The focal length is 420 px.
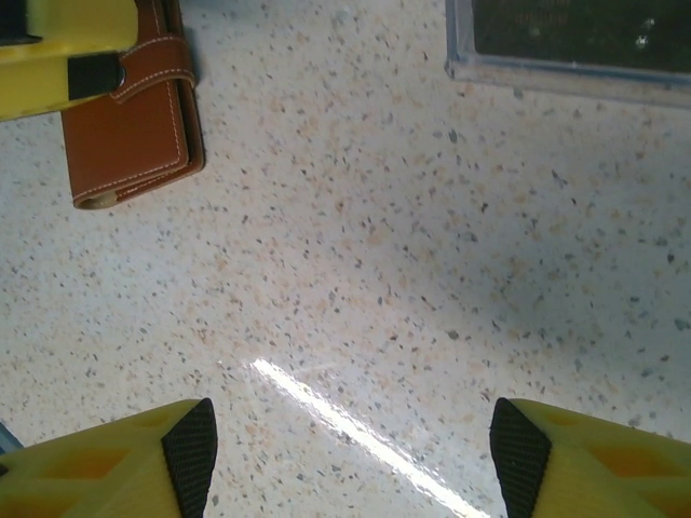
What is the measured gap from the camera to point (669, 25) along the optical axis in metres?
0.124

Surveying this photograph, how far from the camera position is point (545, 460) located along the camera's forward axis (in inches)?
2.70

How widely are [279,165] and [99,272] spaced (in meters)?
0.122

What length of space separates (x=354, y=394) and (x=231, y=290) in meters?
0.073

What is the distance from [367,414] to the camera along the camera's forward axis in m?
0.170

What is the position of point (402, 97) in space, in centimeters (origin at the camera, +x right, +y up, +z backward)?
(2.2, 6.6, -16.7)

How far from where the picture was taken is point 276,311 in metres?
0.186

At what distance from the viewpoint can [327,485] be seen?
0.576ft

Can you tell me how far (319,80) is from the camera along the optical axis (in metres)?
0.181

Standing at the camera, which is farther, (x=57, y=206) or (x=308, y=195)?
(x=57, y=206)

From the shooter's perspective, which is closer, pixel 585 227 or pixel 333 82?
pixel 585 227

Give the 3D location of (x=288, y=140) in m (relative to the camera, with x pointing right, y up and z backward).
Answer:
(-0.026, 0.054, -0.186)

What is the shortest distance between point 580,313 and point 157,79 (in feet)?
0.664

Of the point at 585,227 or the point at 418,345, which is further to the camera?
the point at 418,345

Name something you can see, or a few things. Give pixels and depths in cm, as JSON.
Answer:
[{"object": "speckled table", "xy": [356, 270], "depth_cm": 17.3}]

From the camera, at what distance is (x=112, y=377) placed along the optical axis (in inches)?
8.78

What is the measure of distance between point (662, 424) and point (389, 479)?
96 millimetres

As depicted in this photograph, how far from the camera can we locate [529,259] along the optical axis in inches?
5.84
